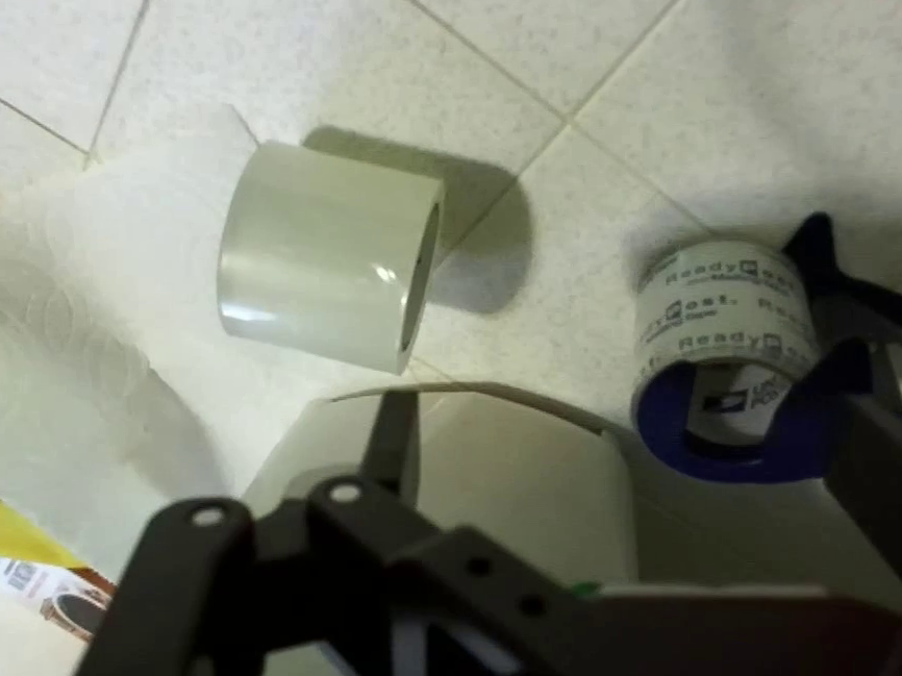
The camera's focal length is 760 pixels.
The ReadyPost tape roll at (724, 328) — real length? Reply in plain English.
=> That's around 6.9 cm.
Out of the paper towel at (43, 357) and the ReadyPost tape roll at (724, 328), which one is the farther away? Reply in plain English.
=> The paper towel, I'd say.
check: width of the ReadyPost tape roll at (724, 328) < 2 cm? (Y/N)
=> N
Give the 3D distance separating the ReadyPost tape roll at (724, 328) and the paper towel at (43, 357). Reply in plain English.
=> Close to 24.1 cm.
